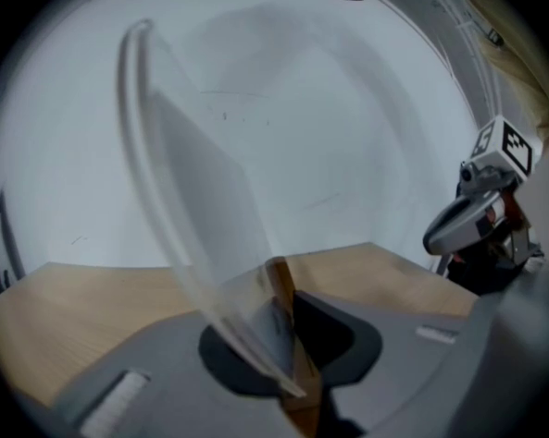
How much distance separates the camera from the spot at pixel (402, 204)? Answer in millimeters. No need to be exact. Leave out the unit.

306

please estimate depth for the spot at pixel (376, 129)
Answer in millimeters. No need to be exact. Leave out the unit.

248

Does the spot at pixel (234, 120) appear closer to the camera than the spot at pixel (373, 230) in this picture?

Yes

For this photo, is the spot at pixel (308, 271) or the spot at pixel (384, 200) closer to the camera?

spot at pixel (308, 271)

